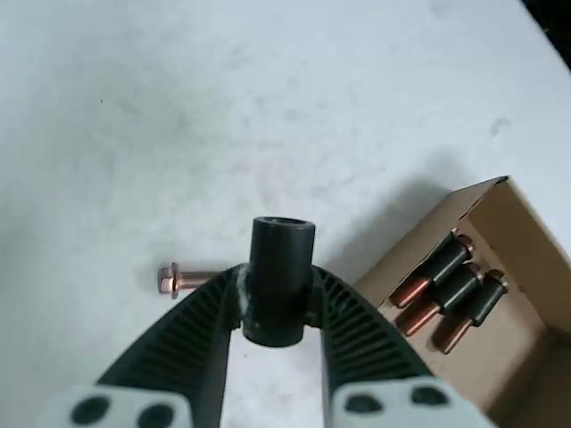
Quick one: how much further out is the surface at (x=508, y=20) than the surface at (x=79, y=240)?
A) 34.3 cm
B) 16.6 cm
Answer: B
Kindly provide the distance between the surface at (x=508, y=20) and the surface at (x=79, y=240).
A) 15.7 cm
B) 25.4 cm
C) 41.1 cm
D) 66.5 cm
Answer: C
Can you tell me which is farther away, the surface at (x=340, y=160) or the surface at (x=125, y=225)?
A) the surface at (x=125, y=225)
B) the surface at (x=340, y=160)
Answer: B
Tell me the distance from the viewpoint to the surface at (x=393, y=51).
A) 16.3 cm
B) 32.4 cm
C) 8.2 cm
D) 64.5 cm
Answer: B
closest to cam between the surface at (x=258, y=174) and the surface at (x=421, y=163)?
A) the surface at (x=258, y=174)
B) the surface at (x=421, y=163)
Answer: A
